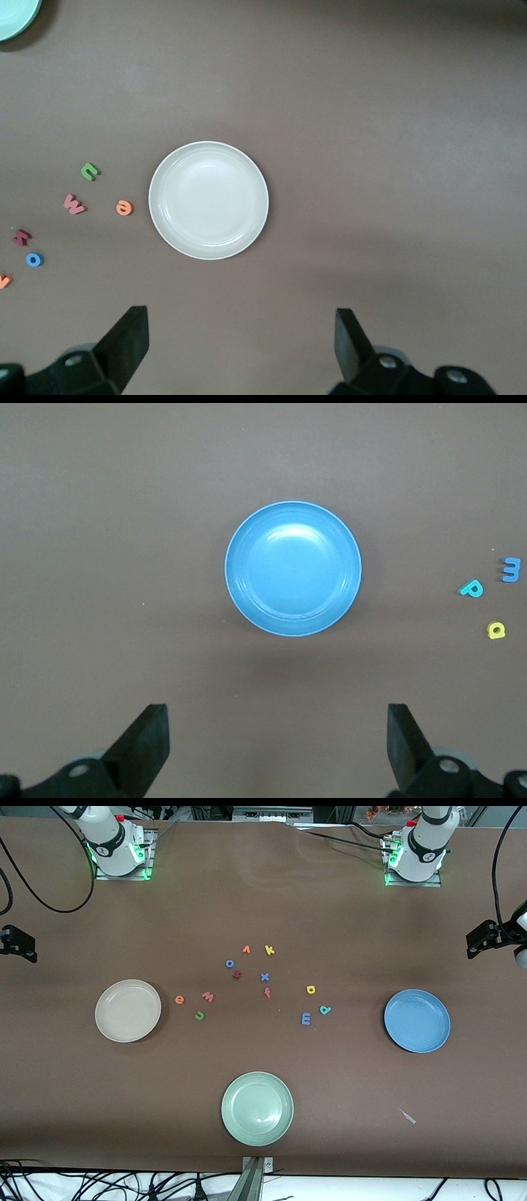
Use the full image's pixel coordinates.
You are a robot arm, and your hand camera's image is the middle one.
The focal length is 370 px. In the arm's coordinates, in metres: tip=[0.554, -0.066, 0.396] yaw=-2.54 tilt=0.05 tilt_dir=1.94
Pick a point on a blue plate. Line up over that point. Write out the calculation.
Blue plate: at (247, 605)
Where the gripper would land: (299, 576)
Error right in the picture ≈ -0.077 m
Error up in the picture ≈ -0.040 m
Picture right, in the arm's axes = (cos(yaw), sin(yaw)) = (cos(-2.54), sin(-2.54)) = (-0.824, -0.566)
Picture up, in the arm's axes = (-sin(yaw), cos(yaw)) = (0.566, -0.824)
Move = error right × picture right + error up × picture up = -0.077 × (-0.824, -0.566) + (-0.040) × (0.566, -0.824) = (0.041, 0.077) m
Goal = tip + move = (0.554, -0.066) + (0.041, 0.077) = (0.595, 0.011) m
Distance to move = √(0.041² + 0.077²) = 0.087 m
Lined up to begin with (within 0.02 m)? 0.087 ≥ 0.02, so no
